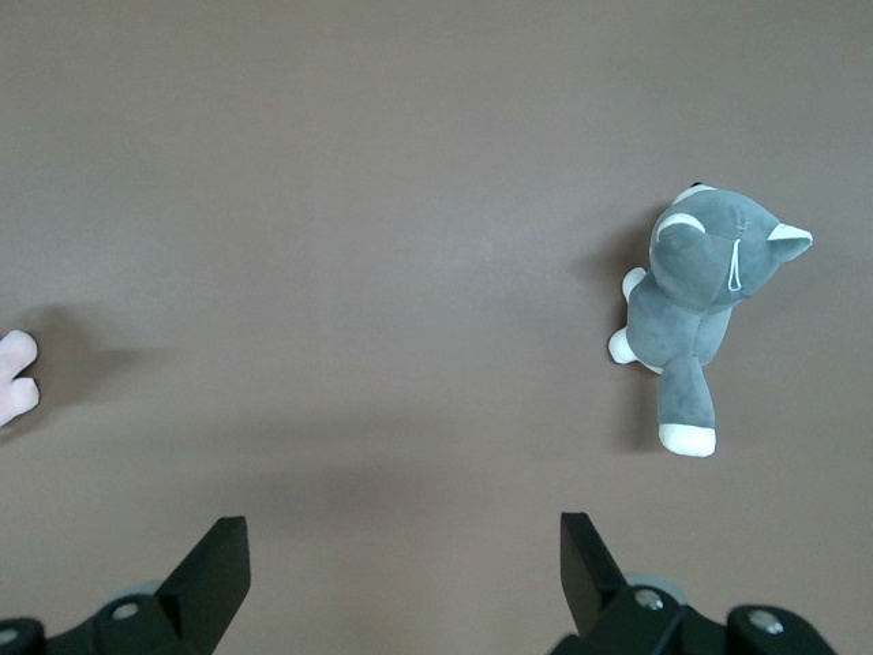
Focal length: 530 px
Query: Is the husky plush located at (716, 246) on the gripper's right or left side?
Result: Right
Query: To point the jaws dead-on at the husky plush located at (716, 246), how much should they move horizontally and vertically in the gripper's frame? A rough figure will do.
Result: Right: 26 centimetres, up: 10 centimetres
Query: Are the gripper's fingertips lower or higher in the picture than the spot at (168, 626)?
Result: Higher
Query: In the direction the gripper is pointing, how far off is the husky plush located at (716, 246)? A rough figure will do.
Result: 32 centimetres
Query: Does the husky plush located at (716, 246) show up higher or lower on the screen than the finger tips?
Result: Higher
